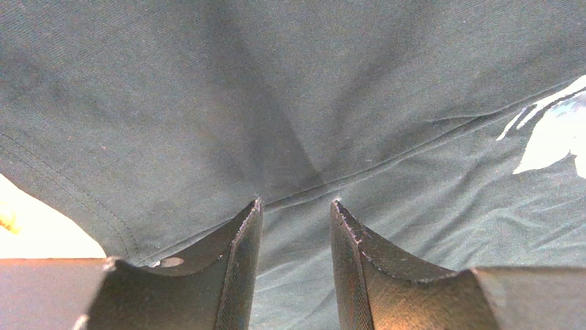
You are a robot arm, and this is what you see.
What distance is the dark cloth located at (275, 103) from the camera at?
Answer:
The depth of the dark cloth located at (275, 103) is 13.8 cm.
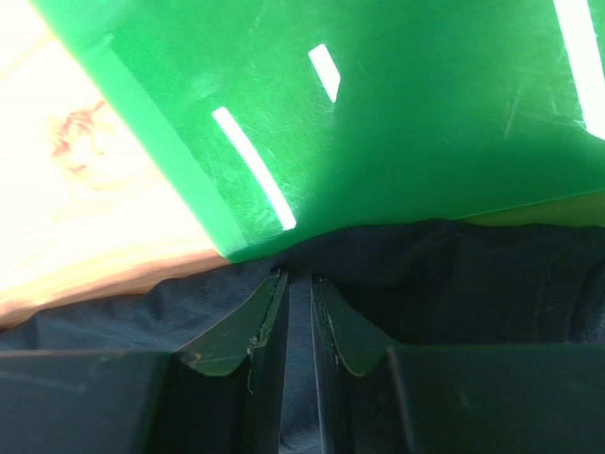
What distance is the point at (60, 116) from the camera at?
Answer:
The depth of the point at (60, 116) is 14.6 cm.
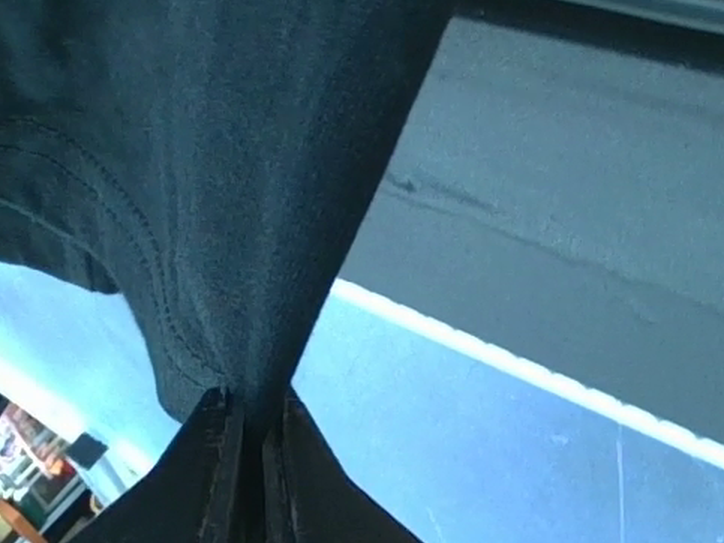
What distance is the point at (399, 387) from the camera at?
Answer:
The depth of the point at (399, 387) is 35.7 cm.
